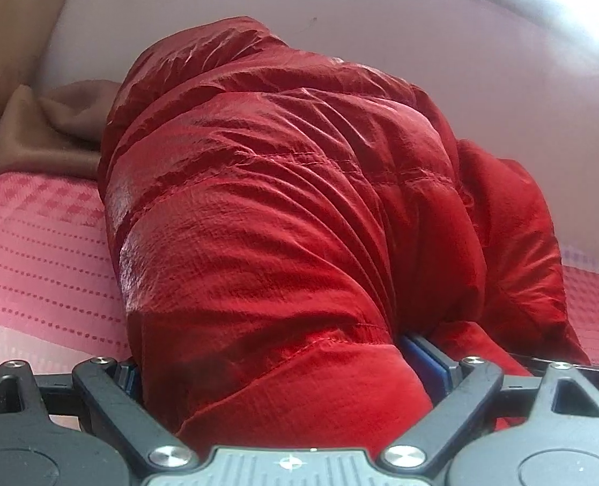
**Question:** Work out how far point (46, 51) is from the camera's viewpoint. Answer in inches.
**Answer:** Close to 17.4 inches.

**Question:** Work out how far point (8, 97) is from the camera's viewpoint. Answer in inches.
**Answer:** Approximately 15.5 inches.

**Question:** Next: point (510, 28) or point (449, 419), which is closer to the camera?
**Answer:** I'd say point (449, 419).

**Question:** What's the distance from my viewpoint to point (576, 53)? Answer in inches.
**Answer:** 15.7 inches.

